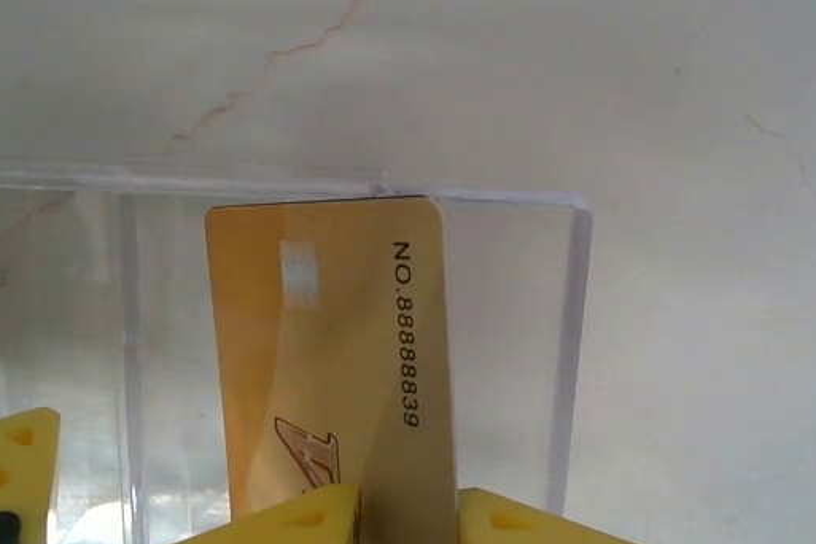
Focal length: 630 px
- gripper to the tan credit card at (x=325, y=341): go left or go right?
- Left, as far as I can tell.
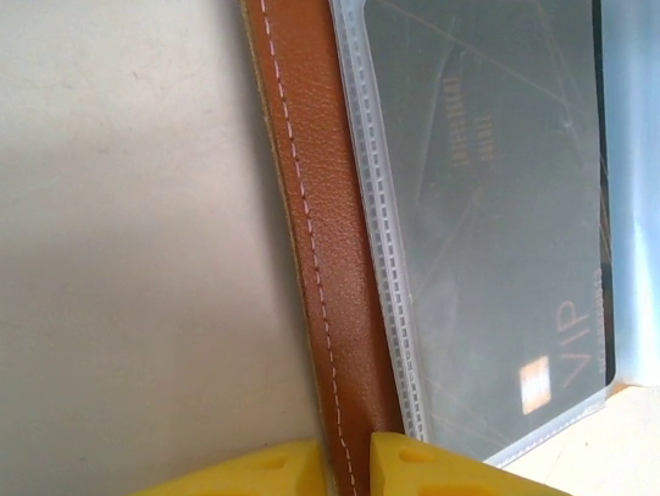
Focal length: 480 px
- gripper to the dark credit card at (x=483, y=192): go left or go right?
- Right, as far as I can tell.
